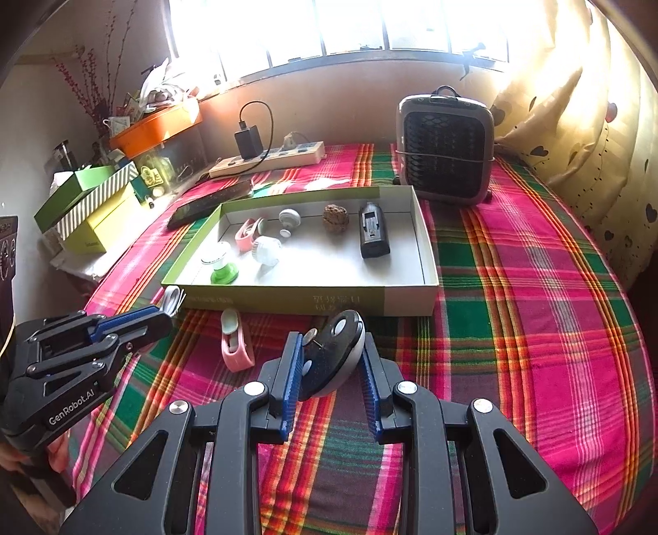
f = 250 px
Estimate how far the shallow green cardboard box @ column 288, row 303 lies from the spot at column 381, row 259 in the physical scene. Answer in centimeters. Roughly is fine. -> Best guess: 10 cm.
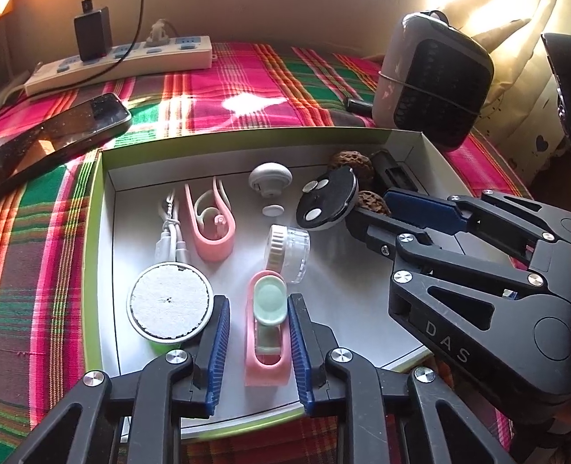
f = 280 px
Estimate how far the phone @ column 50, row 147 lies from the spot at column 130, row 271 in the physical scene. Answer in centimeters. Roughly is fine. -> Best guess: 14 cm.
